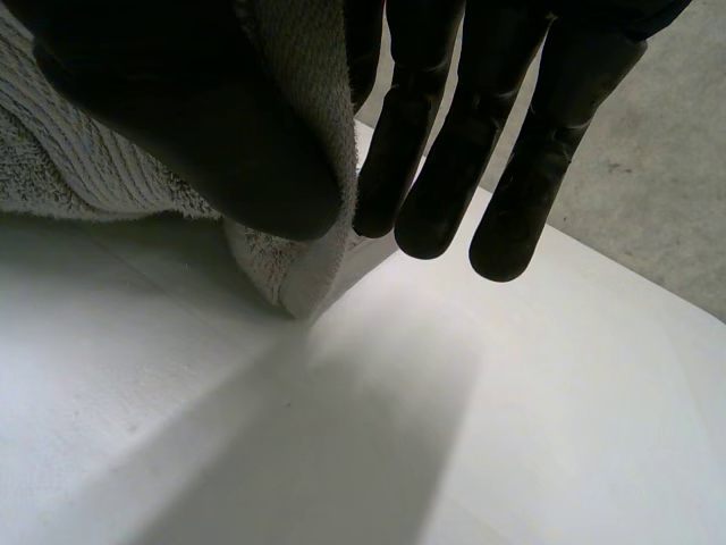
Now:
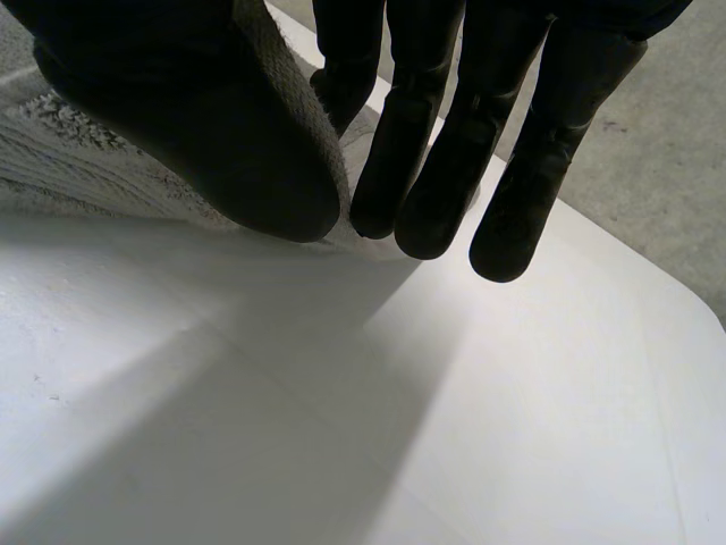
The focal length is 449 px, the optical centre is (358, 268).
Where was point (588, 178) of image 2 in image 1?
[599, 217]
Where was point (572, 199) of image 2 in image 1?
[586, 237]
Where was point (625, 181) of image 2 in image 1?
[635, 217]
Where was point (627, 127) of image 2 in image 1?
[631, 168]
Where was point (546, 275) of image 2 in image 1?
[579, 317]
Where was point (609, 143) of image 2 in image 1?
[616, 183]
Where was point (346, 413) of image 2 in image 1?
[438, 468]
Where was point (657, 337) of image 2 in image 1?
[693, 368]
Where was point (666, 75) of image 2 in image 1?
[661, 119]
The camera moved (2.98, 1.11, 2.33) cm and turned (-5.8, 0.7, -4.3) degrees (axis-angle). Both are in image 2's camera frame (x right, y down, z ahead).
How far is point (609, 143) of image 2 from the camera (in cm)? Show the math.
Same point in image 1: (616, 183)
Lens distortion: small
With the camera's turn undone = (616, 183) rotated by (5.8, -0.7, 4.3) degrees = (622, 156)
Shift in x = 622 - 609 = 13 px
Pixels from centre = 622 - 358 = 264 px
Depth = (focal length · move right - pixels from centre · move ahead) / shift = (449 · 2.98 - 264 · 2.33) / 13 = (1338.02 - 615.12) / 13 = 722.9 / 13 = 55.6 cm
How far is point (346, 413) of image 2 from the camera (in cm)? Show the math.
Same point in image 1: (438, 468)
Lens distortion: small
With the camera's turn undone = (438, 468) rotated by (5.8, -0.7, 4.3) degrees = (416, 420)
Shift in x = 416 - 346 = 70 px
Pixels from centre = 416 - 358 = 58 px
Depth = (focal length · move right - pixels from centre · move ahead) / shift = (449 · 2.98 - 58 · 2.33) / 70 = (1338.02 - 135.14) / 70 = 1202.88 / 70 = 17.2 cm
